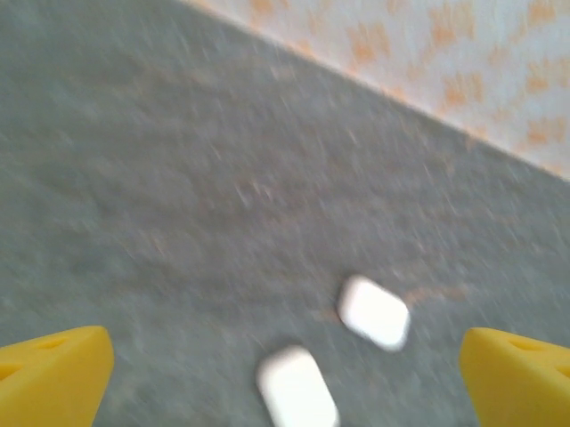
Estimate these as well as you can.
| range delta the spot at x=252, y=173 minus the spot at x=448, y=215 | -6.5 cm |
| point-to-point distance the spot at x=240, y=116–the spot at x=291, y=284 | 18.0 cm |
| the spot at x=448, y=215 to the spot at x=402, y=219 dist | 6.8 cm |
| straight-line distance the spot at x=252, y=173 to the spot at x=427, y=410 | 25.0 cm |
